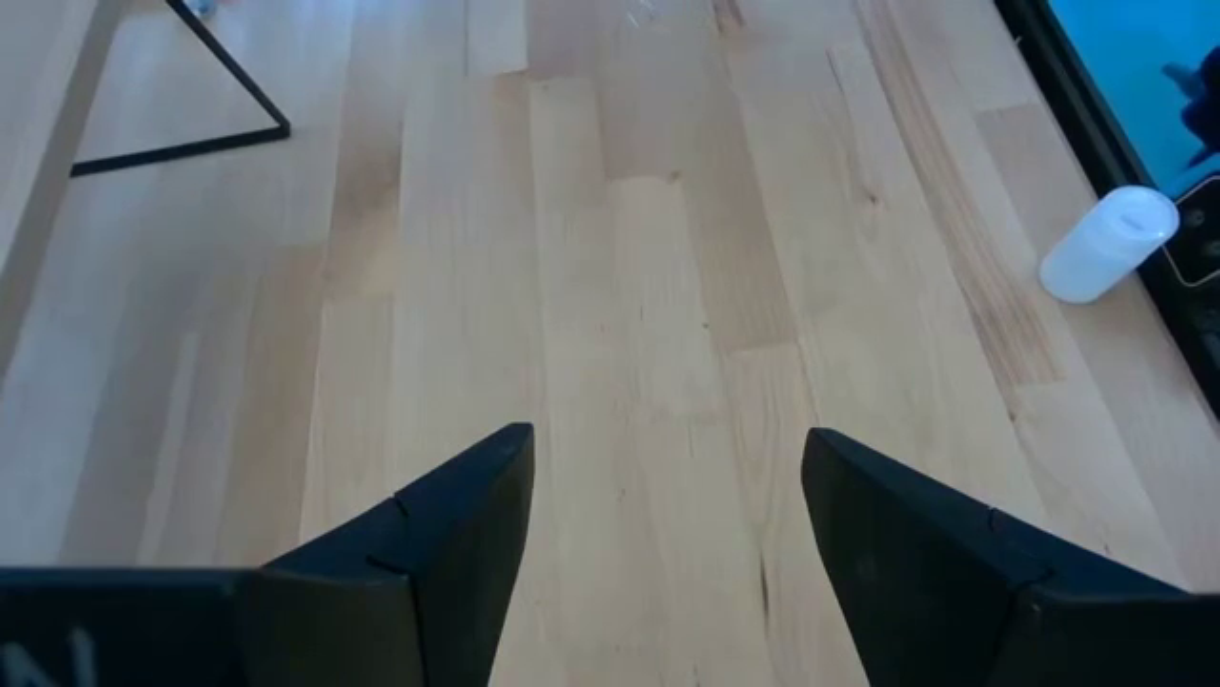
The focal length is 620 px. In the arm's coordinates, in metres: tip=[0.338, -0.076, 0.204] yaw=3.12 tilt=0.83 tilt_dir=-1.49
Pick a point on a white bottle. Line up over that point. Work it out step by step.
White bottle: at (1110, 243)
Where the gripper would land: (686, 590)
Gap right in the image ≈ 0.208 m
Gap up in the image ≈ 0.143 m
Image right, in the arm's axes = (cos(yaw), sin(yaw)) = (cos(3.12), sin(3.12)) = (-1.000, 0.022)
Image up, in the arm's axes = (-sin(yaw), cos(yaw)) = (-0.022, -1.000)
Move = gap right × image right + gap up × image up = 0.208 × (-1.000, 0.022) + 0.143 × (-0.022, -1.000) = (-0.211, -0.138) m
Goal = tip + move = (0.338, -0.076) + (-0.211, -0.138) = (0.127, -0.214) m
Distance to move = √((-0.211)² + (-0.138)²) = 0.252 m
Lined up before moving (within 0.02 m)? 0.252 ≥ 0.02, so no
